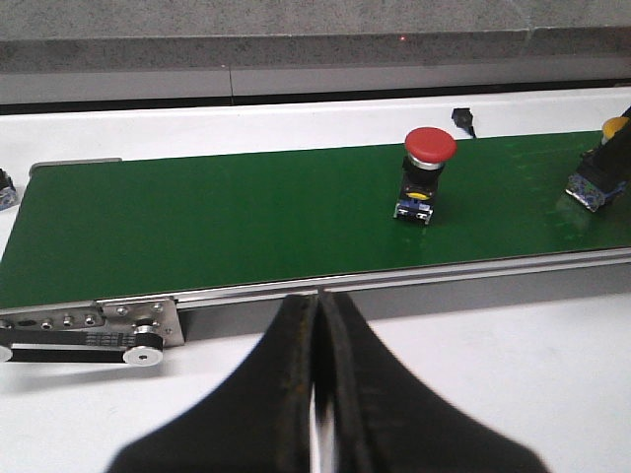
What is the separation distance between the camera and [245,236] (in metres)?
0.388

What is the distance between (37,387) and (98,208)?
0.144 m

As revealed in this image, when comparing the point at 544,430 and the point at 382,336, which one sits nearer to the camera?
the point at 544,430

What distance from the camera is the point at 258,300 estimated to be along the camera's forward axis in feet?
1.209

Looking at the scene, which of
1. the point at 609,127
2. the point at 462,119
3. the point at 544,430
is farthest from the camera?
the point at 462,119

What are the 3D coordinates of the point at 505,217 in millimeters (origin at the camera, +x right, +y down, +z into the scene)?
(160, 2, 412)

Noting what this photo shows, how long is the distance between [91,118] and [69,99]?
0.038 meters

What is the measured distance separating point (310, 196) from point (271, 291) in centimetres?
9.8

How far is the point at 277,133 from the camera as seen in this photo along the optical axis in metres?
0.592

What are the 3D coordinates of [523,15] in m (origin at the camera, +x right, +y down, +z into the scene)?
(0.262, -0.253, 0.618)

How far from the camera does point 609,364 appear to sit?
0.398 meters

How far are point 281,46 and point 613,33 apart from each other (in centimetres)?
42.2

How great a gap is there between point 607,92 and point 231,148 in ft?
1.742

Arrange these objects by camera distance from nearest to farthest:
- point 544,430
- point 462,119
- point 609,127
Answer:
point 544,430 → point 609,127 → point 462,119

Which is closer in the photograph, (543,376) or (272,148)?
(543,376)

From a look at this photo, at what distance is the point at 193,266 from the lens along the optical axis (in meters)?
0.366

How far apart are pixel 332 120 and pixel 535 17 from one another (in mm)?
288

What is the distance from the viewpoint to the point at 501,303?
436 millimetres

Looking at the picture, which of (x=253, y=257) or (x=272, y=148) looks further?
(x=272, y=148)

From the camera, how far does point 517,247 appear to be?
0.390 meters

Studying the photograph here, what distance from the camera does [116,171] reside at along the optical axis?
432mm

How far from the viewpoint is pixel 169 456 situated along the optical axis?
2.19 inches

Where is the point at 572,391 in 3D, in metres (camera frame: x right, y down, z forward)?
(0.200, 0.138, 0.381)
